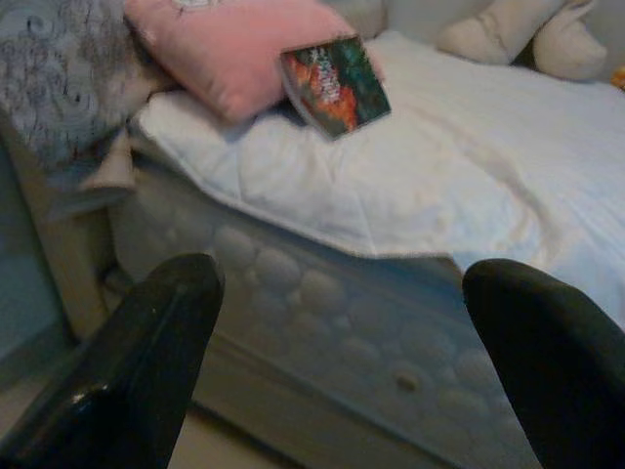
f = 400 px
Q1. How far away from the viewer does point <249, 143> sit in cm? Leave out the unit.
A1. 54.1

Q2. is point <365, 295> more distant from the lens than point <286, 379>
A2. No

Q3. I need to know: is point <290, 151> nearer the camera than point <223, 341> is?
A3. Yes

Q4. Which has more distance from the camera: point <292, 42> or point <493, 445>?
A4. point <292, 42>

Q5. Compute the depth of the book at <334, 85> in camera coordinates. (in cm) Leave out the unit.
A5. 59.9

